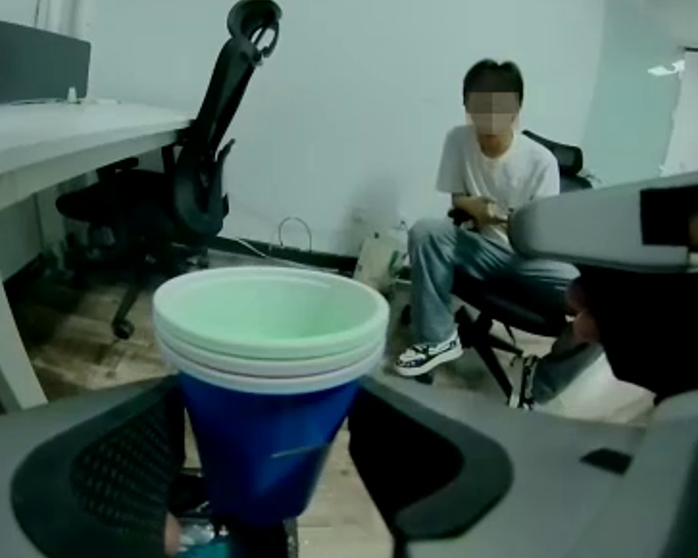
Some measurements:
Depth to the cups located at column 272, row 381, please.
2.3 inches
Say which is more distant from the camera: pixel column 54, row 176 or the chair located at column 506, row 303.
the chair located at column 506, row 303
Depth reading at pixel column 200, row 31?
34.7 inches
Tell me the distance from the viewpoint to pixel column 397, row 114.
54.9 inches
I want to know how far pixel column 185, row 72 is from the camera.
37.6 inches
